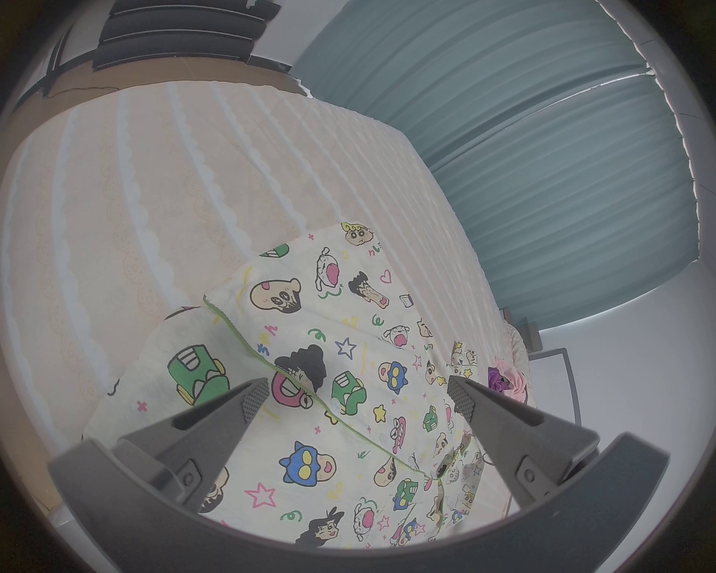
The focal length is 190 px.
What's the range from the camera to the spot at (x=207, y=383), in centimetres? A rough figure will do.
10

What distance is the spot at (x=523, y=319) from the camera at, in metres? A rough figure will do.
1.49

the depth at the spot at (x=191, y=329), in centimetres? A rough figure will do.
11

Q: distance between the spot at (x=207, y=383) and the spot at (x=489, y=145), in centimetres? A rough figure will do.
164

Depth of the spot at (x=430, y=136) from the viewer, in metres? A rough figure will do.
1.11

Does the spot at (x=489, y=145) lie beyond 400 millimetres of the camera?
Yes.

